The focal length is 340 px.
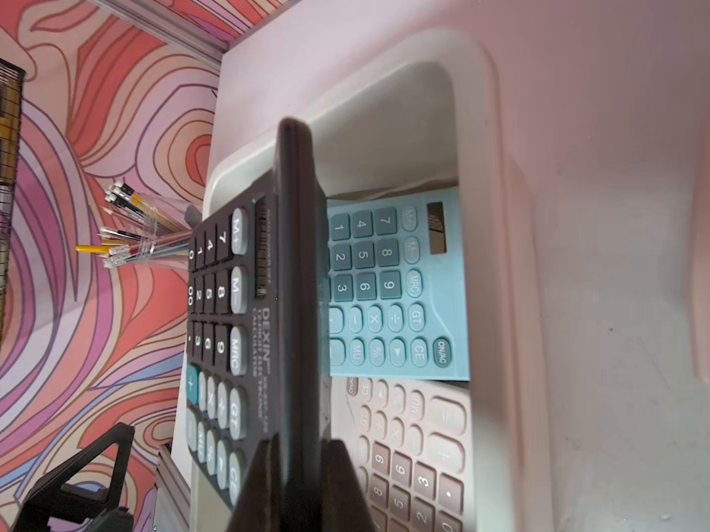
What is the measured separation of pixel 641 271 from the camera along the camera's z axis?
21.2 cm

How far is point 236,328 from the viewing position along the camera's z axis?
0.127m

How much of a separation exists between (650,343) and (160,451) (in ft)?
2.425

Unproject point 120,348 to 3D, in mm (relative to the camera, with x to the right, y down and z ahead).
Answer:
(-417, 136, 547)

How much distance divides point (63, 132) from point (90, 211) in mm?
116

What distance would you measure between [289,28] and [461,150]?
17.64 inches

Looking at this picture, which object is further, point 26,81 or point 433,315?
point 26,81

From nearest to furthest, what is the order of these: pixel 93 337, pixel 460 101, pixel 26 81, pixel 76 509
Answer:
1. pixel 460 101
2. pixel 76 509
3. pixel 26 81
4. pixel 93 337

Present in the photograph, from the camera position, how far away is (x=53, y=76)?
17.56 inches

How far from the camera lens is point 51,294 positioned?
0.466 m

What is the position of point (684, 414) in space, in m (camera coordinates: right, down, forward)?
(0.165, 0.070, 0.197)

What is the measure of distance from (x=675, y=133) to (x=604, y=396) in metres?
0.140

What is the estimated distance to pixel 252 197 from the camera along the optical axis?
14.2cm

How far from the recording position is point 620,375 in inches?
8.40

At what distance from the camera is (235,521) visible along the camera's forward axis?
0.062 metres

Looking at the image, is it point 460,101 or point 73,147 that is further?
point 73,147

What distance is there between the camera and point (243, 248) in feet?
0.453

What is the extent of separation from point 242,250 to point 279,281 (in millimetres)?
65

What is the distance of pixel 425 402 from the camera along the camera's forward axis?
0.236 m

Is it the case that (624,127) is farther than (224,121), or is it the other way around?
(224,121)

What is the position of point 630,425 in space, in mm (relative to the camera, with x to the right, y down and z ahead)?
(149, 82, 209)

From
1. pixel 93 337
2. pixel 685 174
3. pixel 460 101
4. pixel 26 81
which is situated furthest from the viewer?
pixel 93 337

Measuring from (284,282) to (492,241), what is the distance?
0.077m
